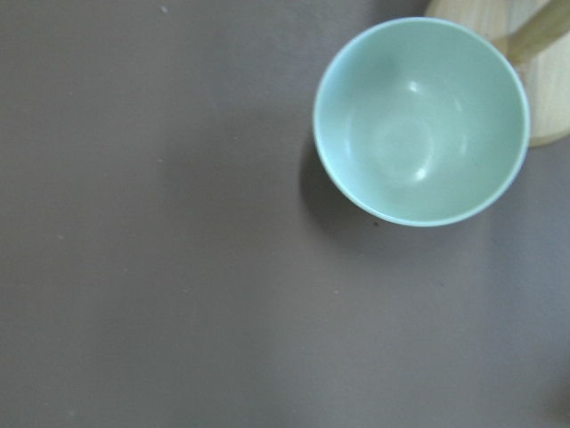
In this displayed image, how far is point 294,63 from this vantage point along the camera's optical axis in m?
0.315

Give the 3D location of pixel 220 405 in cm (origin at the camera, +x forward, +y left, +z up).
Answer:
(29.5, 4.7, -13.8)

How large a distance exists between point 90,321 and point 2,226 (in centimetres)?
9.7

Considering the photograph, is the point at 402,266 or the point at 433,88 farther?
the point at 402,266

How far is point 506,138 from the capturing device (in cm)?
24.4

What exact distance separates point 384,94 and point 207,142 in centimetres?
13.2

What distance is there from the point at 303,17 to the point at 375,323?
238mm

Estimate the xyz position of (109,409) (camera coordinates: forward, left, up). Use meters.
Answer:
(0.295, 0.126, -0.141)

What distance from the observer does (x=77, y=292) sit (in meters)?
0.301

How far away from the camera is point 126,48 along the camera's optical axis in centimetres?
31.6

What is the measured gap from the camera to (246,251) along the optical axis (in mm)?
304

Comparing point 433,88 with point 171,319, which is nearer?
point 433,88

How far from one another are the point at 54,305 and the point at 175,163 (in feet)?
0.446

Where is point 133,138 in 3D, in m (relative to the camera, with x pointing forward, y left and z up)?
(0.310, 0.115, 0.056)

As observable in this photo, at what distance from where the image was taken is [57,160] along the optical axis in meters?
0.309

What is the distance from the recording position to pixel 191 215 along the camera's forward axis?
0.306 meters

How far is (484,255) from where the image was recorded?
0.304m

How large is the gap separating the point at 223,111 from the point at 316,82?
7.4 cm

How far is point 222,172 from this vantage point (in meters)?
0.309

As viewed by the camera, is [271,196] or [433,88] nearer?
[433,88]
